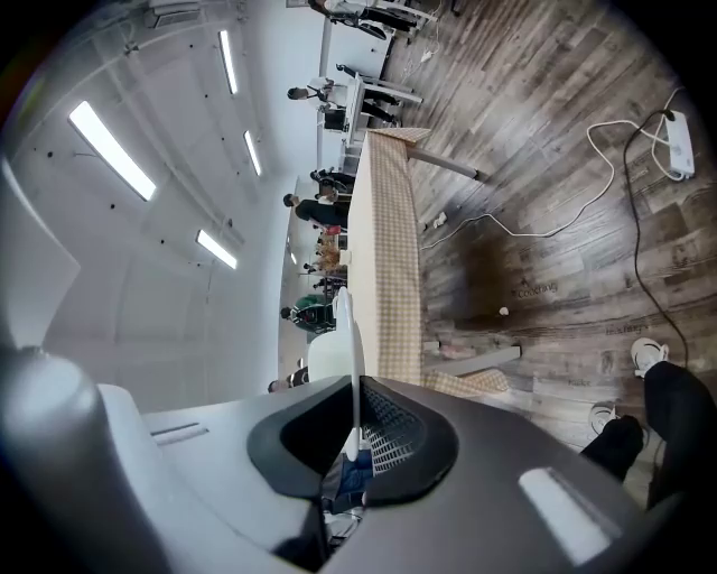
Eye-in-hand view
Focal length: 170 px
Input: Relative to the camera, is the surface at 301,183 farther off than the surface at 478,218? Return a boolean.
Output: True
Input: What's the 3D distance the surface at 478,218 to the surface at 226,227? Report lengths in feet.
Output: Approximately 15 feet.
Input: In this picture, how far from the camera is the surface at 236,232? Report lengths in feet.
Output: Approximately 12 feet.
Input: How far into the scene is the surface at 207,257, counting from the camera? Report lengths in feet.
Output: Approximately 9 feet.
